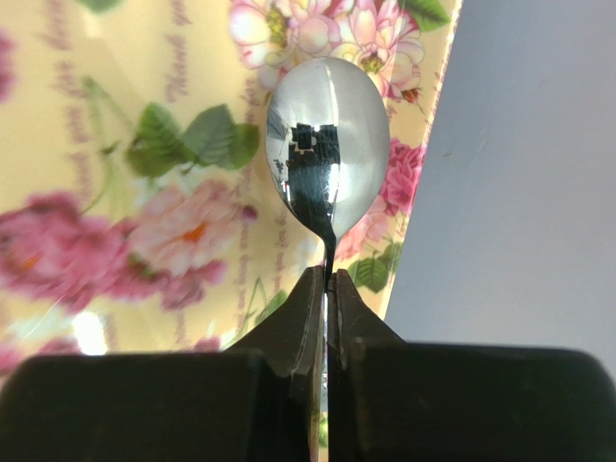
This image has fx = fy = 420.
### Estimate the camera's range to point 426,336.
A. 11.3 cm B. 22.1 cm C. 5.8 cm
B

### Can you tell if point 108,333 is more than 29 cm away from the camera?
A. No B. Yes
A

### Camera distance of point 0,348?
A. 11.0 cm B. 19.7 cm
A

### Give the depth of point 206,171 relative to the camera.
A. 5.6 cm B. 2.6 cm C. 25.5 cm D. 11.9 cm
D

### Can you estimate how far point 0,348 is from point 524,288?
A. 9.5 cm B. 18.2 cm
B

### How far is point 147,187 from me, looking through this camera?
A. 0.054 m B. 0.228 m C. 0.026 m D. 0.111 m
D

